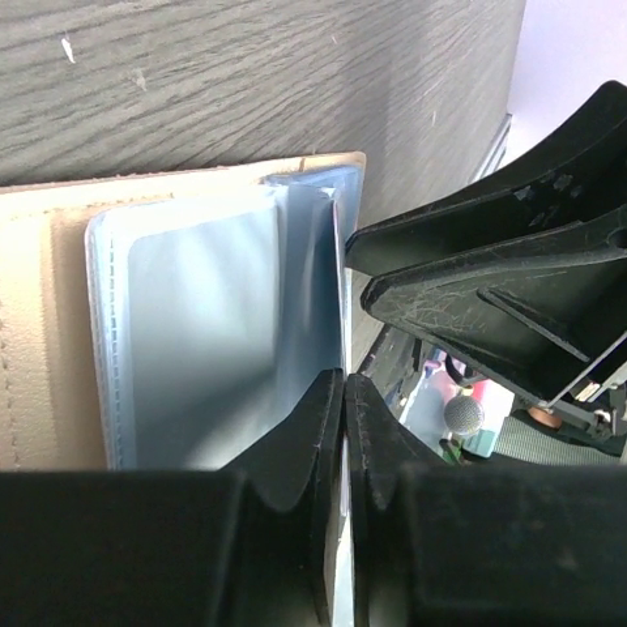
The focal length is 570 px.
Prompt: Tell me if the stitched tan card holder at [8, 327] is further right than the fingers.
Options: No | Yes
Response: No

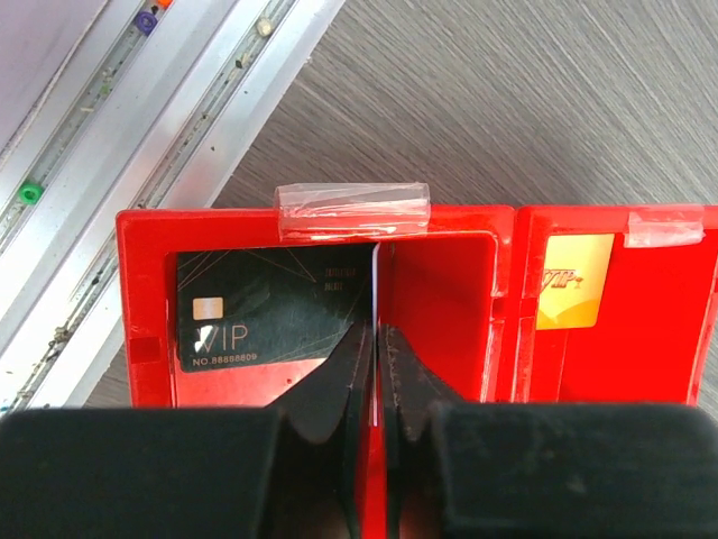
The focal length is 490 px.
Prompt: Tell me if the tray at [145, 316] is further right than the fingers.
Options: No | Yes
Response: No

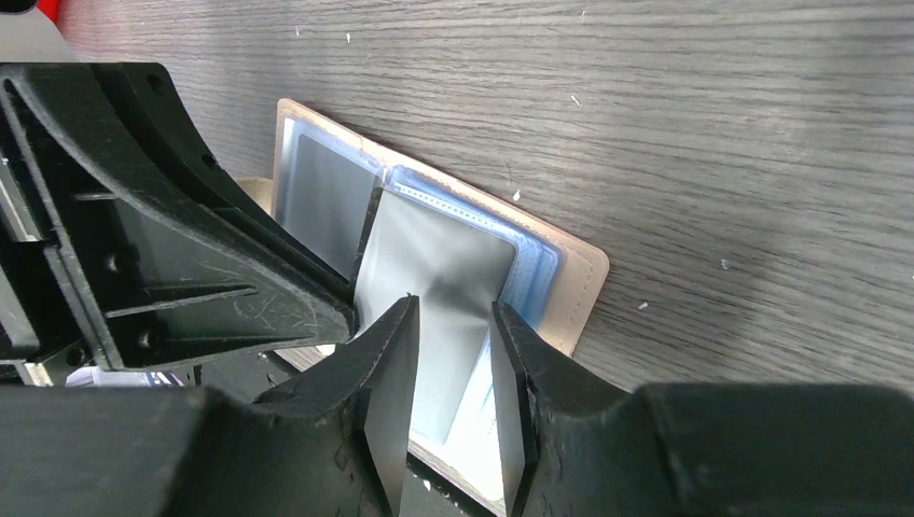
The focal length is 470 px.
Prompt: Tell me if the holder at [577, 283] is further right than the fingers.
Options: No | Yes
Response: Yes

